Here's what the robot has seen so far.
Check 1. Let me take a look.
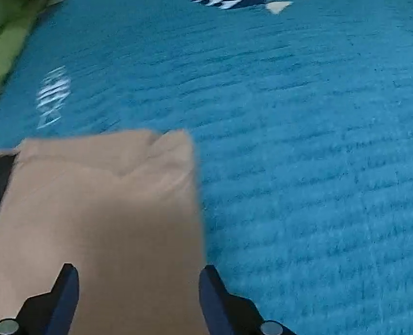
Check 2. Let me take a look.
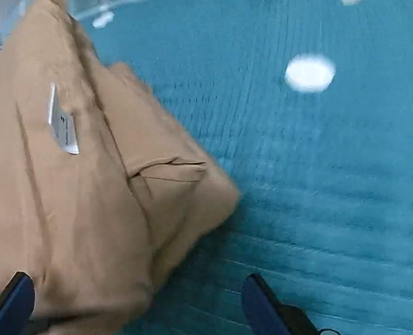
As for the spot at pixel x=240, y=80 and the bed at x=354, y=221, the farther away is the spot at pixel x=240, y=80.
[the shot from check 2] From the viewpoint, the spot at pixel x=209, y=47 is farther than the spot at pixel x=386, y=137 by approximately 0.09 m.
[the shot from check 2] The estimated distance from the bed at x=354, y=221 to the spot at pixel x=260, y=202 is 0.05 m.
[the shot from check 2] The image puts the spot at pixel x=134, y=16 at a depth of 0.30 m.
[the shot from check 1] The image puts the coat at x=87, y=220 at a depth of 0.20 m.
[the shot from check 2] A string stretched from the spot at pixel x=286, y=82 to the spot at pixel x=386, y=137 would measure 0.07 m.
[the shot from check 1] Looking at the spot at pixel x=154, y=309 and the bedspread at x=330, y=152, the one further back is the bedspread at x=330, y=152.
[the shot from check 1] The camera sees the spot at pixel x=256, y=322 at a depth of 0.08 m.
